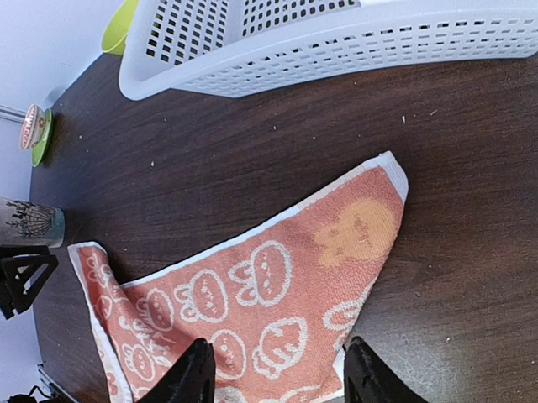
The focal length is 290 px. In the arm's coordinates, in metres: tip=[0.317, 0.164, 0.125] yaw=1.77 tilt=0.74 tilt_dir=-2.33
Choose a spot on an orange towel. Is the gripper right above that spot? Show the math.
Orange towel: at (275, 294)
Where the gripper would land: (345, 304)
Offset right in the picture ≈ -0.054 m
Offset up in the picture ≈ 0.004 m
Picture right, in the arm's axes = (cos(yaw), sin(yaw)) = (cos(1.77), sin(1.77)) = (-0.198, 0.980)
Picture up, in the arm's axes = (-sin(yaw), cos(yaw)) = (-0.980, -0.198)
Move = offset right × picture right + offset up × picture up = -0.054 × (-0.198, 0.980) + 0.004 × (-0.980, -0.198) = (0.007, -0.054) m
New position = tip + move = (0.317, 0.164) + (0.007, -0.054) = (0.324, 0.110) m
Length of the move = √(0.007² + (-0.054)²) = 0.054 m
Lined up (within 0.02 m)? 0.054 ≥ 0.02, so no
